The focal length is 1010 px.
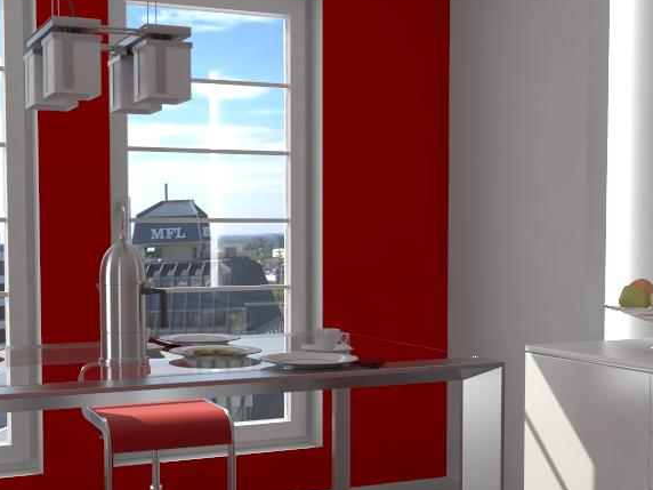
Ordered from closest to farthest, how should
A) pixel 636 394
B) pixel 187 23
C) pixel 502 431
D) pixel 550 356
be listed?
pixel 502 431
pixel 636 394
pixel 550 356
pixel 187 23

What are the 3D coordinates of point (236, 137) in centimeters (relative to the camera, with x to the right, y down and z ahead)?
(-41, -49, 461)

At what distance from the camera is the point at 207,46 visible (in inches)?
179

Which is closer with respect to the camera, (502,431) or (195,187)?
(502,431)

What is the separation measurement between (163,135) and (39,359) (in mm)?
2302

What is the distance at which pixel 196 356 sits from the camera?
2264mm

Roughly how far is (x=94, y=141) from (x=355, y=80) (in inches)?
50.4

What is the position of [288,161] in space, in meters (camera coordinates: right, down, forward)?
(-0.18, -0.39, 4.73)

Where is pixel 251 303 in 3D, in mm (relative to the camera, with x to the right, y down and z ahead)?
(-345, 268, 4647)

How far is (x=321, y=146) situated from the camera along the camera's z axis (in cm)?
468

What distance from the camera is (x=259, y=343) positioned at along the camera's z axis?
2632mm

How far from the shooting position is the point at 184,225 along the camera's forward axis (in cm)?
449

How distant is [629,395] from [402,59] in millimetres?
2168

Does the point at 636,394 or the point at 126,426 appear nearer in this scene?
the point at 126,426

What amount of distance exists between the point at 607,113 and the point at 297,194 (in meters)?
1.40

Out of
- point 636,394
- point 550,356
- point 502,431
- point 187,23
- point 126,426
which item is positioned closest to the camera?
point 502,431

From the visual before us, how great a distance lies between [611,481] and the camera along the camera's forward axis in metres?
3.35

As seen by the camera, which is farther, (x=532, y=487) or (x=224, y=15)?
(x=224, y=15)

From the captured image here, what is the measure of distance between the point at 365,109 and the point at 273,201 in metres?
0.61

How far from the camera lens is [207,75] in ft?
14.9

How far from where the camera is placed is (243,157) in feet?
15.2

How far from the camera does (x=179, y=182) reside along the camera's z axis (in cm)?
448

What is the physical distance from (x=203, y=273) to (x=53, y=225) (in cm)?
75
